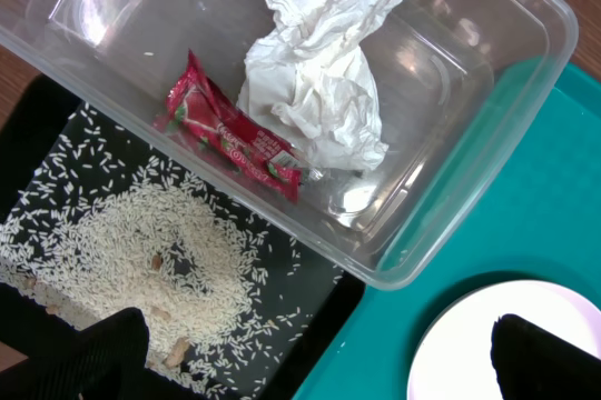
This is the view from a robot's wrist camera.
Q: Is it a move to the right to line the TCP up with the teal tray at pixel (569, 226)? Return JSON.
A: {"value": true}
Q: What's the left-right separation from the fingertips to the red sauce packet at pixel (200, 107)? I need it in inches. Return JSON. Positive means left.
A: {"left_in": 3.3}
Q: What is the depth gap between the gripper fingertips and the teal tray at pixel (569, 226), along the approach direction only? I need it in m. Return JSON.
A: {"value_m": 0.198}
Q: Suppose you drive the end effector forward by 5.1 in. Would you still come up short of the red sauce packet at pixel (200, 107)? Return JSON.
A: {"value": true}
